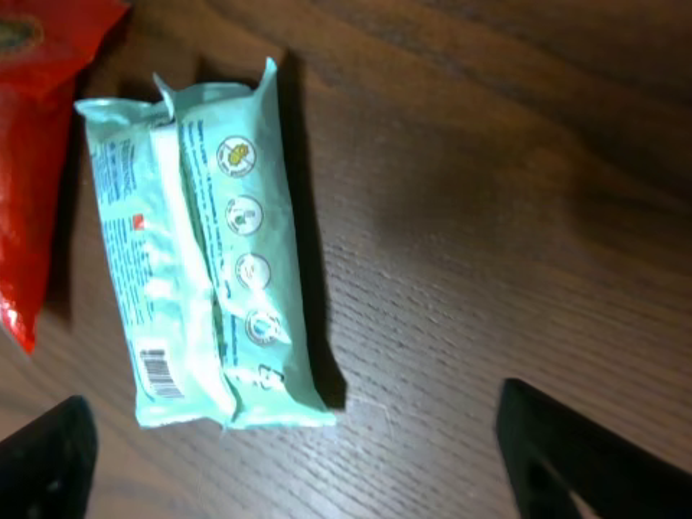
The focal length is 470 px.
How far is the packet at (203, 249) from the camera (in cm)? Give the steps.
Actual size ≈ 12.2 cm
Opposite edges: (177, 91), (233, 428)
Size in the image = sqrt((233 - 177)^2 + (428 - 91)^2) = 342 px
Distance = focal length * actual size / size in the image = 470 * 12.2 / 342 = 16.8 cm
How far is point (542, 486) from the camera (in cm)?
8.2
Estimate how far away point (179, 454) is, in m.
0.206
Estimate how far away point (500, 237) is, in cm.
14.4
